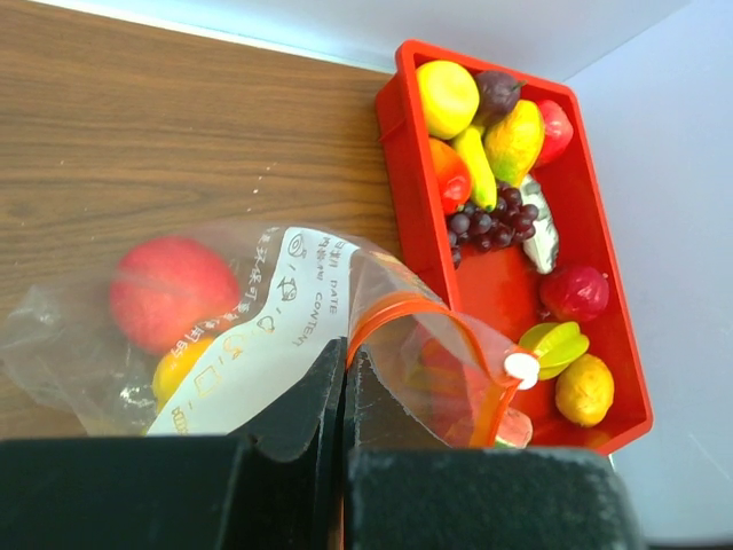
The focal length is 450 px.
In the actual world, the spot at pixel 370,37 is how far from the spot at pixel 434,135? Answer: about 5.4 inches
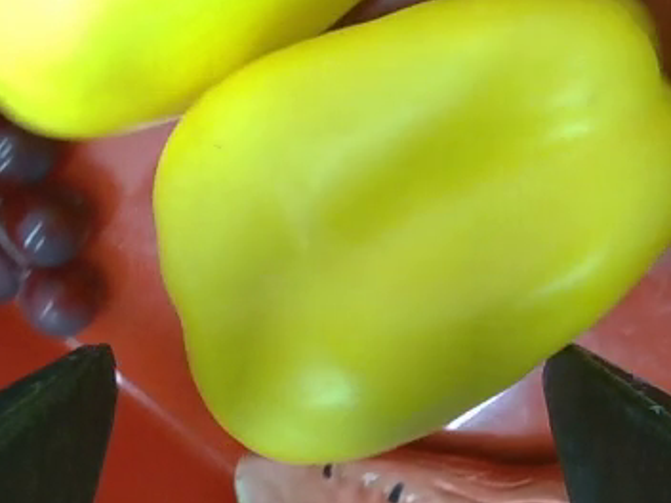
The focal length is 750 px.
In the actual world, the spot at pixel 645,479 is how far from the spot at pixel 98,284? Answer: about 5.8 inches
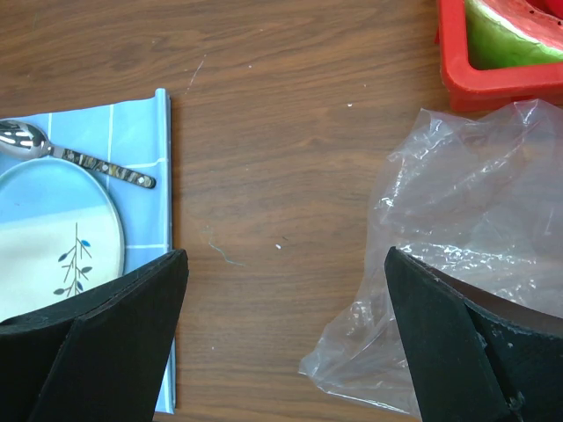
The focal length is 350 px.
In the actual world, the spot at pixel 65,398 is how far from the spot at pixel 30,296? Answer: about 14.4 inches
